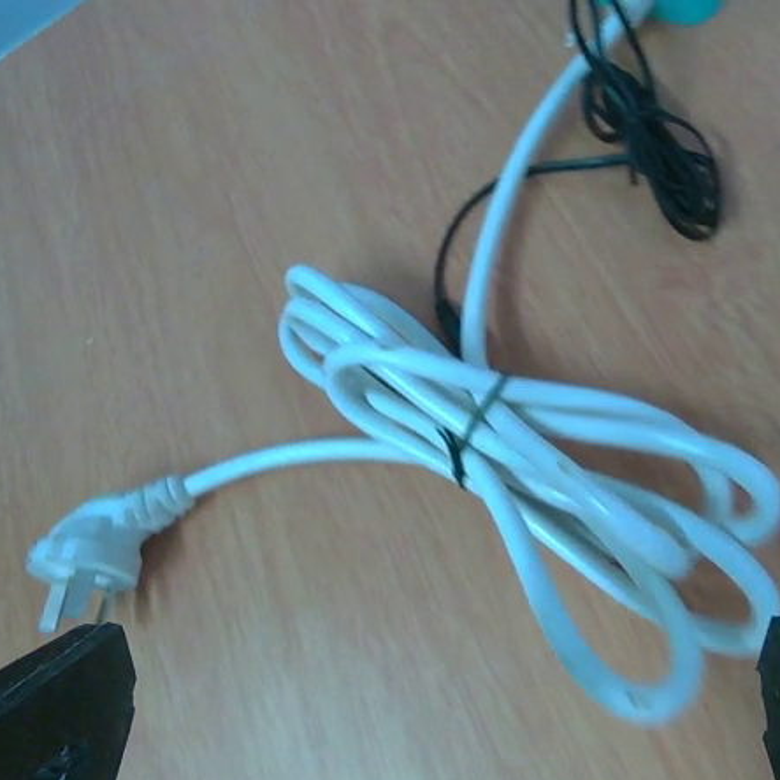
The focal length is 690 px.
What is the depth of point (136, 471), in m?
0.259
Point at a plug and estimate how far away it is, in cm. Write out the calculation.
Position in the image: (90, 552)
Edges: (44, 607), (168, 476)
Apparent span = √((168 − 44)² + (607 − 476)²) = 180 px
True span ≈ 5.7 cm
Depth = focal length × true span ÷ apparent span = 690 × 5.7 ÷ 180 = 21.9 cm
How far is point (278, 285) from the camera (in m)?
0.264
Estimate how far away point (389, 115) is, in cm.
27.3
